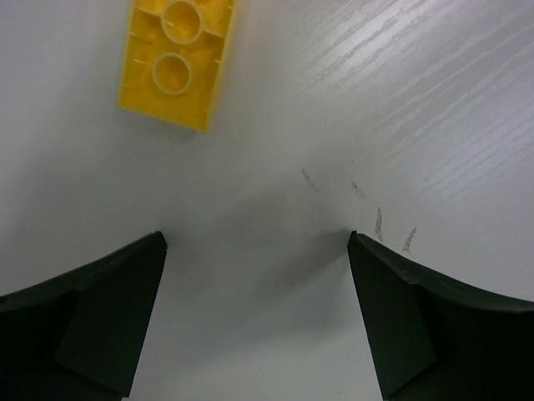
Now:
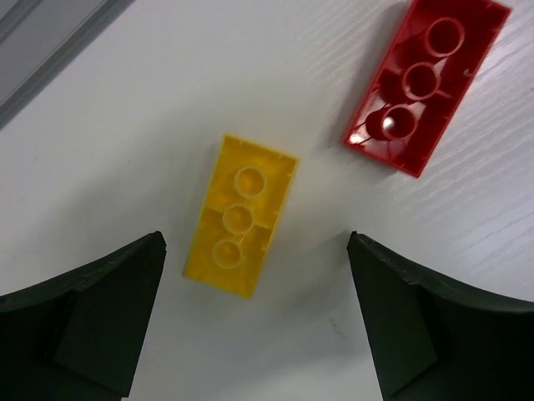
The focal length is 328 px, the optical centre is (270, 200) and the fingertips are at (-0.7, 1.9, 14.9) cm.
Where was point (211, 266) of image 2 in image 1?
[153, 91]
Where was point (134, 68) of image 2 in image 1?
out of view
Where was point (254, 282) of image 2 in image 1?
[207, 109]
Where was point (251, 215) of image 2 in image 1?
[198, 15]
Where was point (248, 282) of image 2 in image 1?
[200, 111]
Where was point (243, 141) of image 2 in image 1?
out of view
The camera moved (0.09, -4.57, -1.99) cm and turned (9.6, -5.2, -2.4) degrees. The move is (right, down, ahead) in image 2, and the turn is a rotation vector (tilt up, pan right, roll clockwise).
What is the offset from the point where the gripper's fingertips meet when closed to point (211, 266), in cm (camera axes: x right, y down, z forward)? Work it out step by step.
In image 1: (153, 91)
Lens distortion: small
Corrected for the turn = (153, 91) rotated by (-9.6, 5.2, 2.4) degrees = (193, 148)
Parallax in y = 148 - 266 = -118 px
Pixels from centre = 148 - 200 = -52 px
Depth = (focal length * move down - pixels from centre * move ahead) / parallax = (328 * (-4.57) - (-52) * (-1.99)) / (-118) = (-1498.96 - 103.48) / (-118) = -1602.44 / (-118) = 13.6 cm
Right of the camera = (x - centre x) * depth / focal length = (211 - 270) * 13.6 / 328 = -2.4 cm
Down from the camera = (y - centre y) * depth / focal length = (266 - 200) * 13.6 / 328 = 2.7 cm
From the fingertips = (right, down, depth) - fingertips = (-2.4, 2.7, 13.6) - (-0.7, 1.9, 14.9) = (-1.7, 0.8, -1.3) cm
Between the fingers? yes
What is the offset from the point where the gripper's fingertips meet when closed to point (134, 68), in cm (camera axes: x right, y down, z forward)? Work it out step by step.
In image 1: out of view, so can't triangulate
Estimated depth ~ 14.2 cm
Right of the camera = (x - centre x) * depth / focal length = (134 - 270) * 14.2 / 328 = -5.9 cm
Down from the camera = (y - centre y) * depth / focal length = (68 - 200) * 14.2 / 328 = -5.7 cm
From the fingertips = (right, down, depth) - fingertips = (-5.9, -5.7, 14.2) - (-0.7, 1.9, 14.9) = (-5.2, -7.6, -0.7) cm
Between the fingers? no
